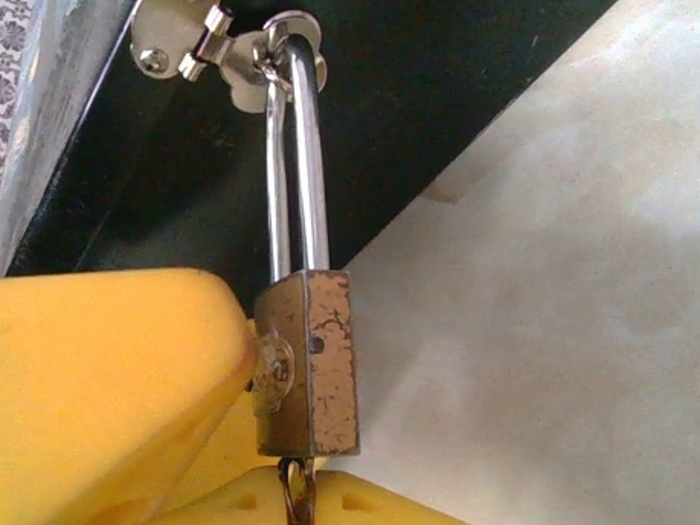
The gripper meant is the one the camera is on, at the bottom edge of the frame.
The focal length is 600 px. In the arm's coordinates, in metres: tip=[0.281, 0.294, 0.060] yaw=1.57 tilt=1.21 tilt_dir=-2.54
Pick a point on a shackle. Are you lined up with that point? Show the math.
Shackle: at (304, 164)
Going straight down, the gripper lands at: (298, 503)
Offset right in the picture ~ 0.018 m
Offset up in the picture ~ 0.049 m
Picture right, in the arm's axes = (cos(yaw), sin(yaw)) = (cos(1.57), sin(1.57)) = (0.001, 1.000)
Picture up, in the arm's axes = (-sin(yaw), cos(yaw)) = (-1.000, 0.001)
Move = offset right * picture right + offset up * picture up = 0.018 * (0.001, 1.000) + 0.049 * (-1.000, 0.001) = (-0.049, 0.018) m
Goal = tip + move = (0.281, 0.294) + (-0.049, 0.018) = (0.232, 0.312) m
Distance to move = sqrt((-0.049)**2 + 0.018**2) = 0.052 m
Lined up (within 0.02 m)? 0.052 >= 0.02, so no
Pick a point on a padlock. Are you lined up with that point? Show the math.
Padlock: at (317, 362)
Going straight down, the gripper lands at: (298, 503)
Offset right in the picture ~ 0.017 m
Offset up in the picture ~ 0.017 m
Picture right, in the arm's axes = (cos(yaw), sin(yaw)) = (cos(1.57), sin(1.57)) = (0.001, 1.000)
Picture up, in the arm's axes = (-sin(yaw), cos(yaw)) = (-1.000, 0.001)
Move = offset right * picture right + offset up * picture up = 0.017 * (0.001, 1.000) + 0.017 * (-1.000, 0.001) = (-0.017, 0.017) m
Goal = tip + move = (0.281, 0.294) + (-0.017, 0.017) = (0.264, 0.311) m
Distance to move = sqrt((-0.017)**2 + 0.017**2) = 0.024 m
Lined up (within 0.02 m)? 0.024 >= 0.02, so no
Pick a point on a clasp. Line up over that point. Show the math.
Clasp: at (180, 34)
Going straight down, the gripper lands at: (298, 503)
Offset right in the picture ~ 0.006 m (measured parallel to the ground, though from here the point appears left of the landing spot)
Offset up in the picture ~ 0.077 m
Picture right, in the arm's axes = (cos(yaw), sin(yaw)) = (cos(1.57), sin(1.57)) = (0.001, 1.000)
Picture up, in the arm's axes = (-sin(yaw), cos(yaw)) = (-1.000, 0.001)
Move = offset right * picture right + offset up * picture up = 0.006 * (0.001, 1.000) + 0.077 * (-1.000, 0.001) = (-0.077, 0.006) m
Goal = tip + move = (0.281, 0.294) + (-0.077, 0.006) = (0.204, 0.300) m
Distance to move = sqrt((-0.077)**2 + 0.006**2) = 0.077 m
Already lined up (within 0.02 m)? 0.077 >= 0.02, so no
